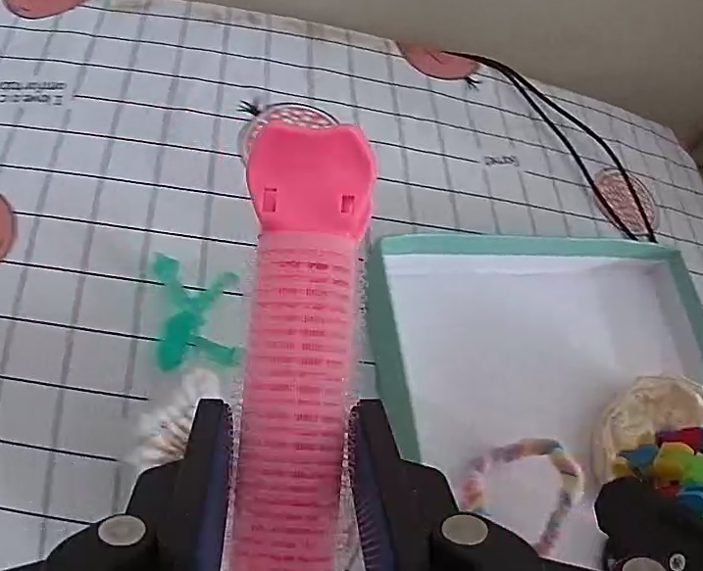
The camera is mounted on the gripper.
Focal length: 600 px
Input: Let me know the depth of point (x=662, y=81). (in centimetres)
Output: About 52.6 centimetres from the camera.
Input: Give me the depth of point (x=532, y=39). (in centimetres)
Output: I'd estimate 49.3 centimetres.
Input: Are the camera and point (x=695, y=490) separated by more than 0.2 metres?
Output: No.
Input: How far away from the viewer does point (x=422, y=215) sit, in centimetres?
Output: 35.1 centimetres from the camera.
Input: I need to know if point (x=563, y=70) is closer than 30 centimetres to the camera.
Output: No.
